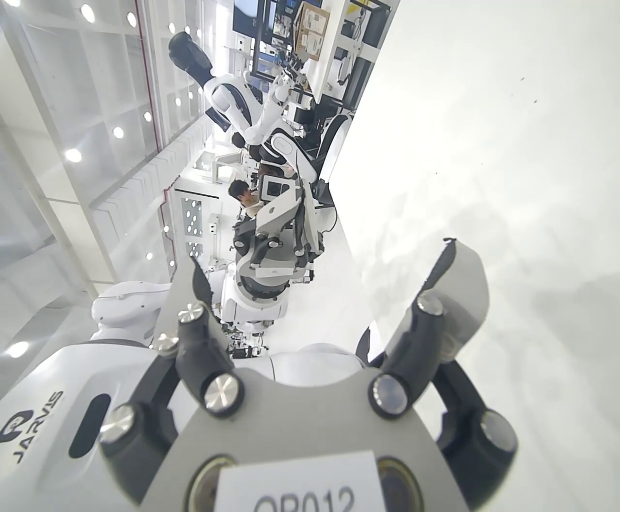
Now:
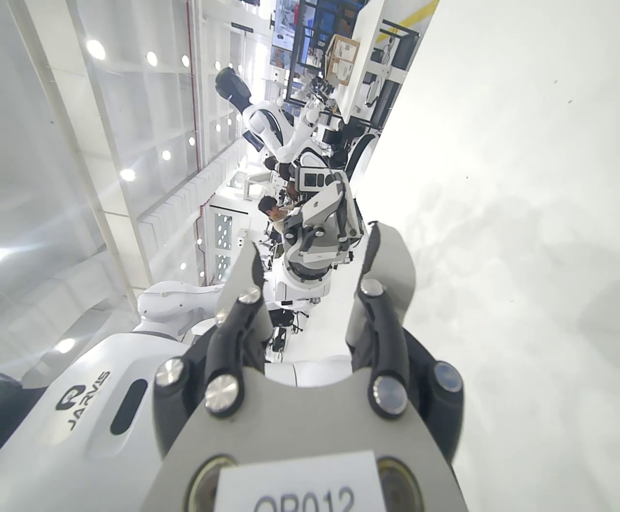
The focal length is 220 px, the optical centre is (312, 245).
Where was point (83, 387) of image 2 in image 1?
[30, 412]
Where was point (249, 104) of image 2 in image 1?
[210, 76]
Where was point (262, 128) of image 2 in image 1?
[227, 105]
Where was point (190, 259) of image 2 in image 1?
[156, 248]
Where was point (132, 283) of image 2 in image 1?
[92, 277]
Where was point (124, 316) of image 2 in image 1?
[86, 314]
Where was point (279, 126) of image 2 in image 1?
[246, 104]
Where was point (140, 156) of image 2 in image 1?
[86, 134]
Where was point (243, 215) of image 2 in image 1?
[213, 199]
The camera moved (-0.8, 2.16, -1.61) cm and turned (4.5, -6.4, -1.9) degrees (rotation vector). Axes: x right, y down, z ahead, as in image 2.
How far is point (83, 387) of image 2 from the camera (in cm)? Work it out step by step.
Match in image 1: (30, 412)
Lens distortion: too large to triangulate
Estimated depth ~ 32.2 cm
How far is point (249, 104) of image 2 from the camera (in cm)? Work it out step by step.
Match in image 1: (210, 76)
Lens distortion: small
Corrected for the turn = (210, 76) rotated by (-4.5, 6.4, 1.9) degrees = (248, 105)
Disparity in x = 248 - 249 = -1 px, too small to triangulate
Estimated depth ~ 158.2 cm
